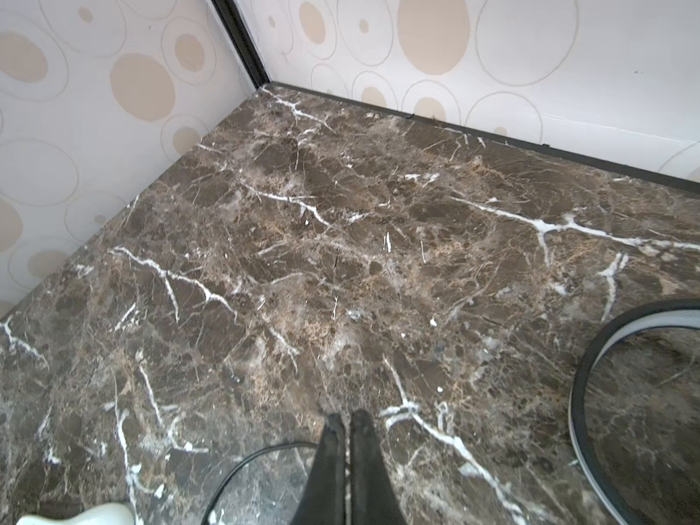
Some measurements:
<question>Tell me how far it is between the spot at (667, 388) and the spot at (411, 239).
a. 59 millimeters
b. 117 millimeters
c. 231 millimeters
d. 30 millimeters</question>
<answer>c</answer>
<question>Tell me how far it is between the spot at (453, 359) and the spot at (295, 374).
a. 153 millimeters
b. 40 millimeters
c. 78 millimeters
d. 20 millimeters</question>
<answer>a</answer>
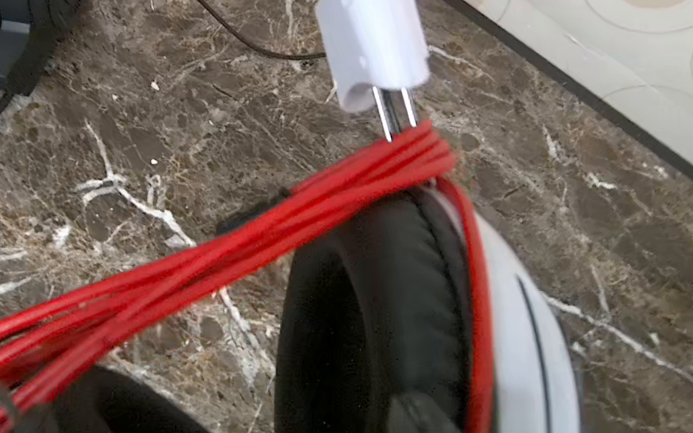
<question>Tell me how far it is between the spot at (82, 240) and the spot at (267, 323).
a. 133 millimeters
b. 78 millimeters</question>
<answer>a</answer>
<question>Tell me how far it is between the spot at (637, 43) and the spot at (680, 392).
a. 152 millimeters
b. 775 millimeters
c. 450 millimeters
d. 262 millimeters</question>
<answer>d</answer>
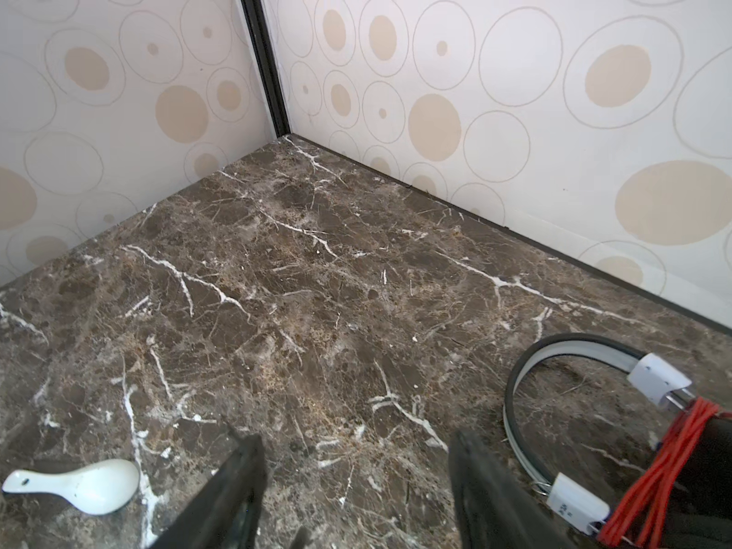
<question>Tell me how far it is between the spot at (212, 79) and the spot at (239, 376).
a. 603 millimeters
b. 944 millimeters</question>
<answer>a</answer>
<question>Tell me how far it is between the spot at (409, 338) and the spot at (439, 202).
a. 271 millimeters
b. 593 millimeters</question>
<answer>a</answer>
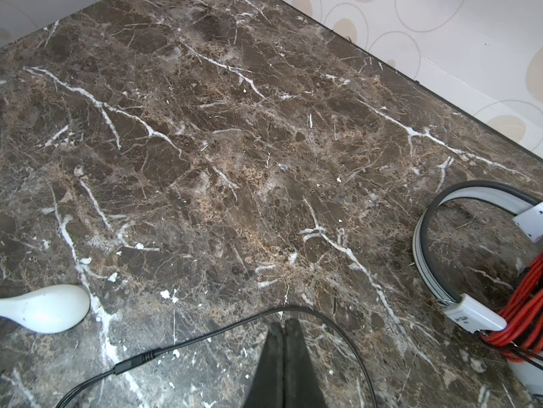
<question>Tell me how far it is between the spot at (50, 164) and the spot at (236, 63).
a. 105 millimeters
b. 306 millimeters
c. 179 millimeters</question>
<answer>b</answer>
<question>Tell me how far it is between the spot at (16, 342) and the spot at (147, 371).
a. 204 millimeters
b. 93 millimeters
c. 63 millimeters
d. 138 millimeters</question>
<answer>d</answer>
